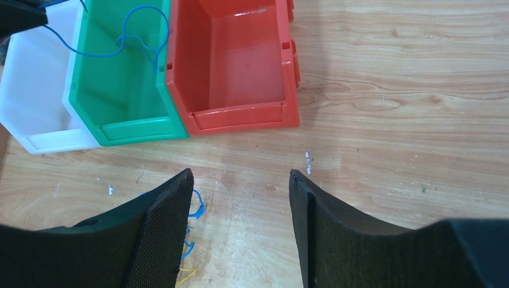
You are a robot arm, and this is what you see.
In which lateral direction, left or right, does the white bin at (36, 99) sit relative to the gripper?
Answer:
Left
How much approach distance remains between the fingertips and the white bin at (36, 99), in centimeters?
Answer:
18.8 centimeters
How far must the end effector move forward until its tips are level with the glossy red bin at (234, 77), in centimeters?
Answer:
18.3 centimeters
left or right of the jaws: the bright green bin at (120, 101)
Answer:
Left
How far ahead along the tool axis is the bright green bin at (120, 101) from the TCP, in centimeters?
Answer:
17.7 centimeters
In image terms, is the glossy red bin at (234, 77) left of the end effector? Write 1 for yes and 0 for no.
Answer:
1
